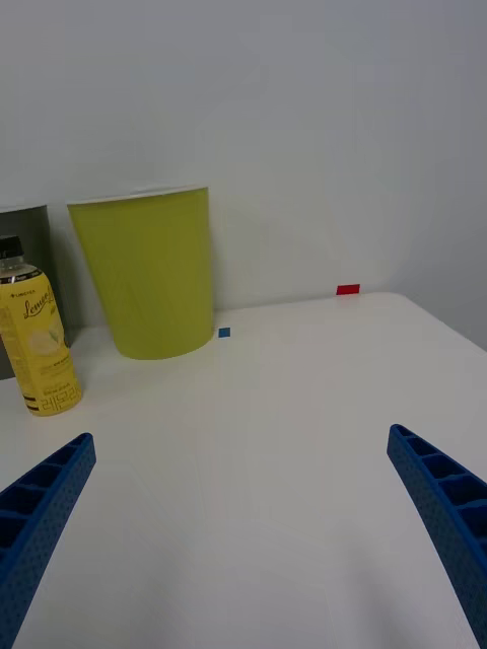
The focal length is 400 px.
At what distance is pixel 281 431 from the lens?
40.1 cm

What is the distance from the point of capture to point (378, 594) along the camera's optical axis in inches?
9.64

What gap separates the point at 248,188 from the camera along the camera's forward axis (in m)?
0.659

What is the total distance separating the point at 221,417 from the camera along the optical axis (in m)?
0.433

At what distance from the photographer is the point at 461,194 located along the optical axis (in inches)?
27.34

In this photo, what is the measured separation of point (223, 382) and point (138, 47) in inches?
19.19

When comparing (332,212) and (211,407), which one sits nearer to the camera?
(211,407)

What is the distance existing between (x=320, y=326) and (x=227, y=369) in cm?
18.7

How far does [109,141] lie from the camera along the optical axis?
1.994 feet

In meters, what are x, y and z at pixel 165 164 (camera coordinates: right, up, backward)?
(-0.121, 0.256, -0.631)

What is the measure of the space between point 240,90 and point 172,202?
0.239m

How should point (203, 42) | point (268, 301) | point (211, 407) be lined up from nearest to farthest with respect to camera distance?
point (211, 407)
point (203, 42)
point (268, 301)

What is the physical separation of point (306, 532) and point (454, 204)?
2.107 feet

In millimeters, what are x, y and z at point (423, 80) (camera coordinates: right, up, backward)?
(282, 381, -612)

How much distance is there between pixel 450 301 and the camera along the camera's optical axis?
78.3cm

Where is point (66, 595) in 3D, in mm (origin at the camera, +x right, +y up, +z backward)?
(-117, -181, -263)

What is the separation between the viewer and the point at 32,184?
62.4 centimetres

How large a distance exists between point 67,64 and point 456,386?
66.8 cm

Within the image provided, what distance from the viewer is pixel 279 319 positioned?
67.7 centimetres

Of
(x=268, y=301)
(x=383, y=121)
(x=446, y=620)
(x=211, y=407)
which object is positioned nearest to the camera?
(x=446, y=620)

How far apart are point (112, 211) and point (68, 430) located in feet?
0.852

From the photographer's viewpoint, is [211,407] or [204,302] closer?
[211,407]

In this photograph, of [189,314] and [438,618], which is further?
[189,314]
